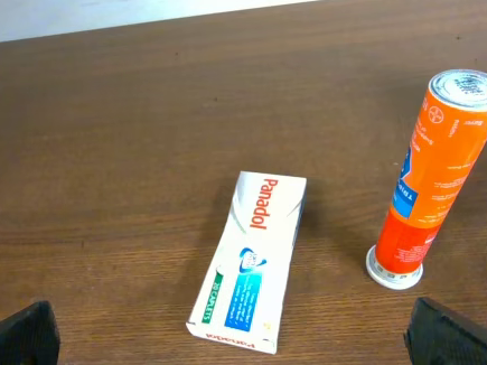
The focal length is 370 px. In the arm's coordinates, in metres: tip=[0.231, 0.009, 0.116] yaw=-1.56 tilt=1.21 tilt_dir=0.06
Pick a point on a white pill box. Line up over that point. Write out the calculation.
White pill box: at (236, 314)
Going straight down, the gripper lands: below the picture
Error right in the picture: about -0.010 m
Error up in the picture: about 0.048 m
Picture right, in the arm's axes = (cos(yaw), sin(yaw)) = (cos(-1.56), sin(-1.56)) = (0.011, -1.000)
Picture up, in the arm's axes = (-sin(yaw), cos(yaw)) = (1.000, 0.011)
Move = error right * picture right + error up * picture up = -0.010 * (0.011, -1.000) + 0.048 * (1.000, 0.011) = (0.048, 0.011) m
Goal = tip + move = (0.231, 0.009) + (0.048, 0.011) = (0.279, 0.020) m
Distance to move = sqrt(0.048^2 + 0.011^2) = 0.049 m
Lined up before moving (within 0.02 m)? 0.049 >= 0.02, so no
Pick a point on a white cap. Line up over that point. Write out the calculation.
White cap: at (397, 281)
Going straight down, the gripper lands: below the picture
Error right in the picture: about 0.089 m
Error up in the picture: about 0.074 m
Picture right, in the arm's axes = (cos(yaw), sin(yaw)) = (cos(-1.56), sin(-1.56)) = (0.011, -1.000)
Picture up, in the arm's axes = (-sin(yaw), cos(yaw)) = (1.000, 0.011)
Move = error right * picture right + error up * picture up = 0.089 * (0.011, -1.000) + 0.074 * (1.000, 0.011) = (0.075, -0.088) m
Goal = tip + move = (0.231, 0.009) + (0.075, -0.088) = (0.306, -0.079) m
Distance to move = sqrt(0.075^2 + (-0.088)^2) = 0.116 m
Lined up before moving (within 0.02 m)? 0.116 >= 0.02, so no
